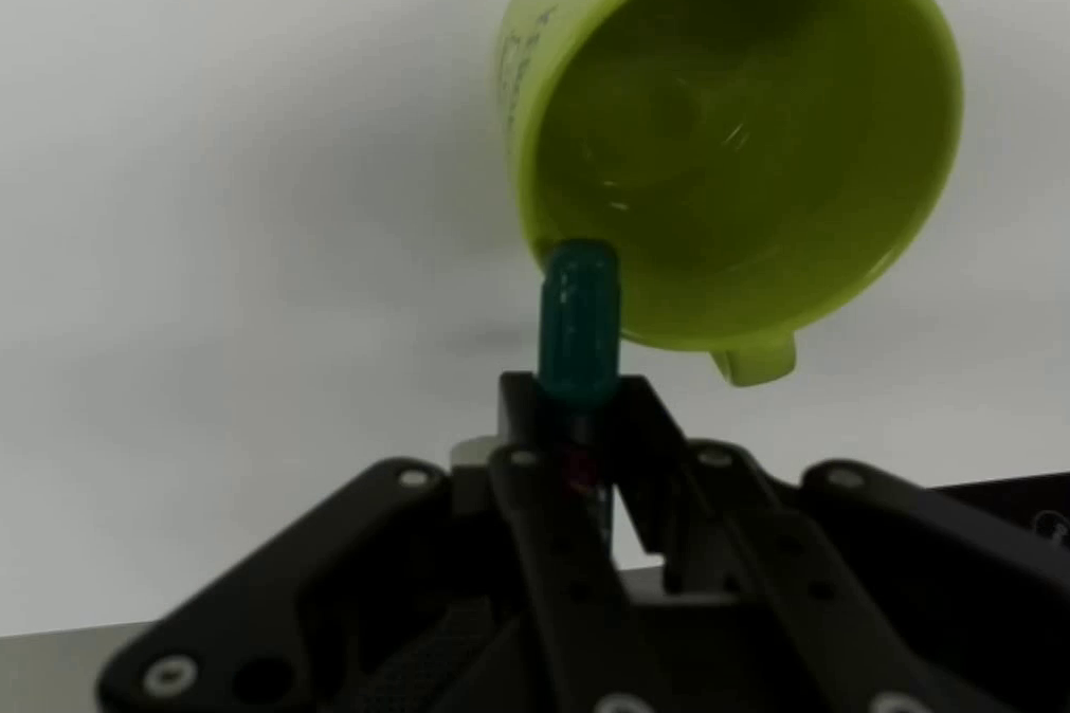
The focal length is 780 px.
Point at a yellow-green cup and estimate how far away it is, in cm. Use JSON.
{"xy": [728, 81], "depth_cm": 21.9}
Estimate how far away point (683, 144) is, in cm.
23.3
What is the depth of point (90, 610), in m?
0.377
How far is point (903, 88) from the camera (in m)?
0.162
